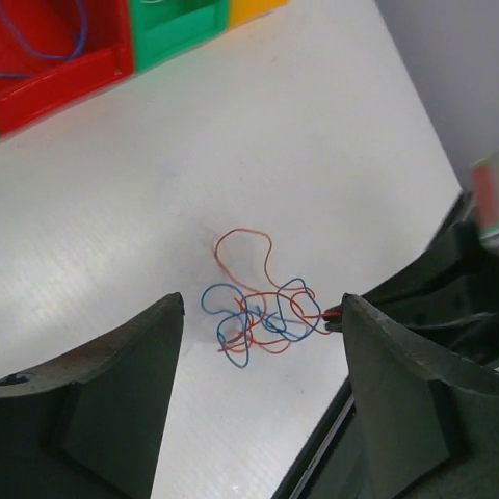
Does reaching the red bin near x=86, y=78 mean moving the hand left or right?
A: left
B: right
A
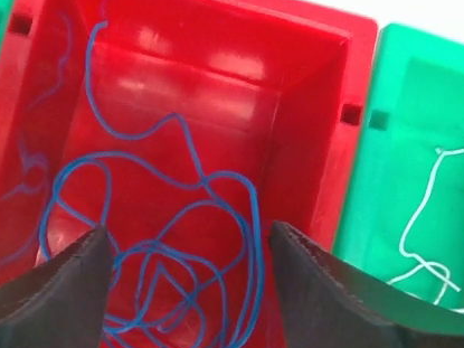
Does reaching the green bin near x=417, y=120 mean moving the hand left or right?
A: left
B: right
B
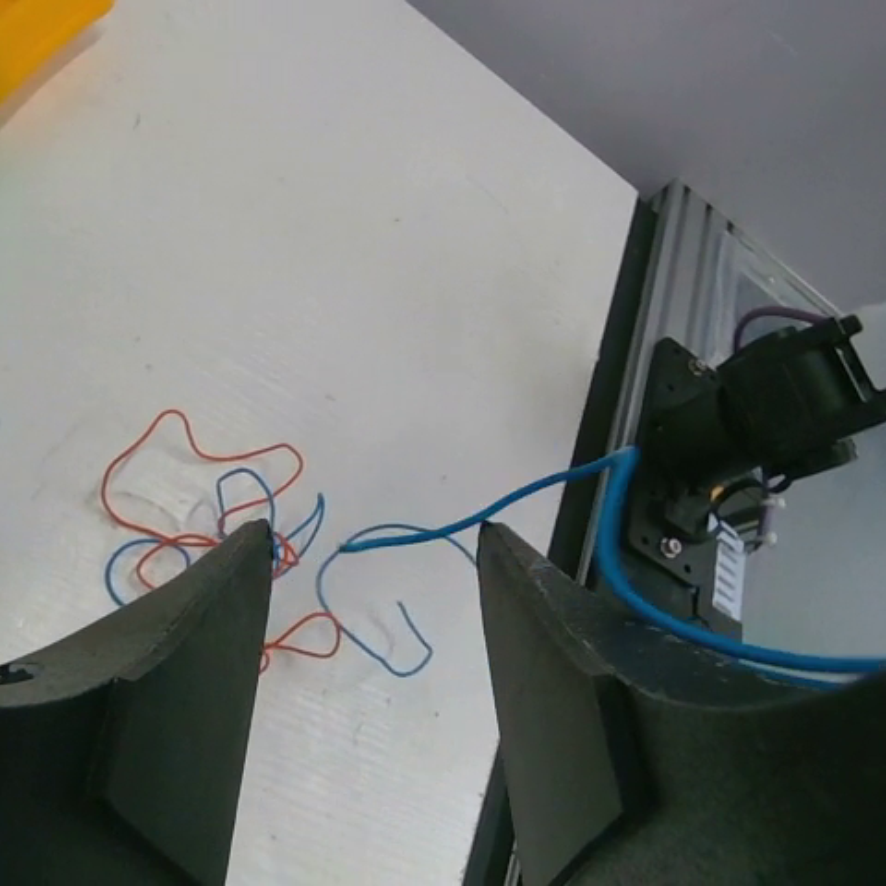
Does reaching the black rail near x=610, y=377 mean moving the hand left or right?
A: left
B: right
B
